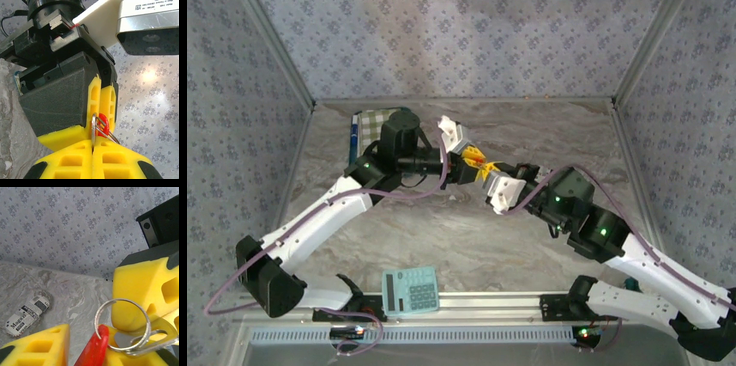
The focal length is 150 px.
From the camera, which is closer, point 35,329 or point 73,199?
point 35,329

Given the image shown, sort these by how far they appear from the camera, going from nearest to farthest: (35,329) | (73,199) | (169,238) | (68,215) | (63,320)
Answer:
(169,238), (35,329), (63,320), (73,199), (68,215)

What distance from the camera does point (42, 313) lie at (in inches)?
19.53

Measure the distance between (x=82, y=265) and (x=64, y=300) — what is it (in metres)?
0.249

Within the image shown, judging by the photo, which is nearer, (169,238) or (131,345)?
(131,345)

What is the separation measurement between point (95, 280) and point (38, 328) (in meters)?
0.334

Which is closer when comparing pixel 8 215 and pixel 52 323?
pixel 52 323

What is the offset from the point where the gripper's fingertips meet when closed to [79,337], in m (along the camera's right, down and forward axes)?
(-0.027, 0.155, 0.362)

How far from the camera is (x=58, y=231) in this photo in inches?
25.61

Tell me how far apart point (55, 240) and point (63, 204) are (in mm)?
162

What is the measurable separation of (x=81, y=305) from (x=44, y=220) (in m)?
0.398

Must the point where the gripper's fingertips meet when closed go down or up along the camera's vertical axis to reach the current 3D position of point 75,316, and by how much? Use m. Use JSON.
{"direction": "down", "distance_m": 0.106}

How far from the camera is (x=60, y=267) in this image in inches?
30.29

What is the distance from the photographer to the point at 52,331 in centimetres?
7.8

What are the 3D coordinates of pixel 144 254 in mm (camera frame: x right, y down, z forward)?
(34, -13, 92)

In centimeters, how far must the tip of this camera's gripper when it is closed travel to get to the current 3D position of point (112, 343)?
3.1

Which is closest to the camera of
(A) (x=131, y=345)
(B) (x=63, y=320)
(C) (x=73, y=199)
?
(A) (x=131, y=345)

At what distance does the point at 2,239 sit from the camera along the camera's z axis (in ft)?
2.273

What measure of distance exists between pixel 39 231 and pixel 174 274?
67.7 cm

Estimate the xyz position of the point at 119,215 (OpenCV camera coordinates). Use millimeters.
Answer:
(122, -245, 596)

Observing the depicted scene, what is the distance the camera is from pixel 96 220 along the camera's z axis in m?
0.613

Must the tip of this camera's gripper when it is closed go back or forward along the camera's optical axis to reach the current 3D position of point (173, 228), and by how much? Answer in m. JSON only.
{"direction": "forward", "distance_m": 0.020}

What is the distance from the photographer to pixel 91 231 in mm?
641

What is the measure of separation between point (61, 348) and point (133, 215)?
62.3cm

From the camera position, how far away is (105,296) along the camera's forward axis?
0.616 meters

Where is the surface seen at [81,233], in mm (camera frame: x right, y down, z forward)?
(-38, -193, 649)

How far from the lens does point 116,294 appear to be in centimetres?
8.4
